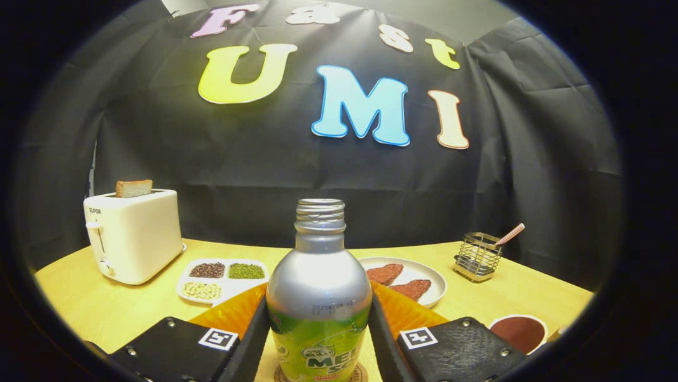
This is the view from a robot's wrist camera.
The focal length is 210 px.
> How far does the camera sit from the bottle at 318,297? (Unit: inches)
The camera is 3.5 inches from the bottle at 318,297.
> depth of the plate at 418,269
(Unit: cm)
36.7 centimeters, roughly.
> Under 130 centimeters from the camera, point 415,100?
Yes
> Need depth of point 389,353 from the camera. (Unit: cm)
Maybe 5.9 centimeters.
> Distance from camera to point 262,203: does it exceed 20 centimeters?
Yes
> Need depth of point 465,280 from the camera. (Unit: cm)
I'd estimate 33.3 centimeters.
